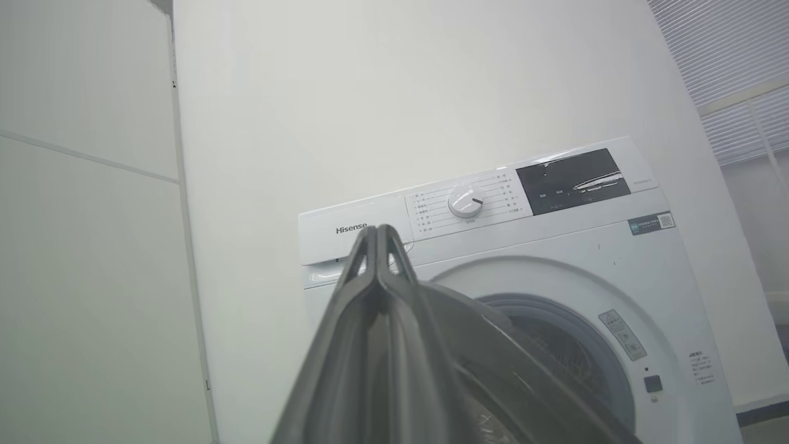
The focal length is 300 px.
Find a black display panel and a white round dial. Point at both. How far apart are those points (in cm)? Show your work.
Black display panel: pixel (574, 182), depth ≈ 48.8 cm
White round dial: pixel (463, 201), depth ≈ 49.6 cm
Offset across the image ≈ 18.3 cm
Depth offset = 49.6 - 48.8 = 0.8 cm
Total distance = sqrt(offset across the image^2 + depth offset^2) = sqrt(18.3^2 + 0.8^2) = 18.3 cm
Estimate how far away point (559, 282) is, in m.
0.467
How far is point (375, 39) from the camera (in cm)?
126.7
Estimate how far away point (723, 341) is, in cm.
87.3
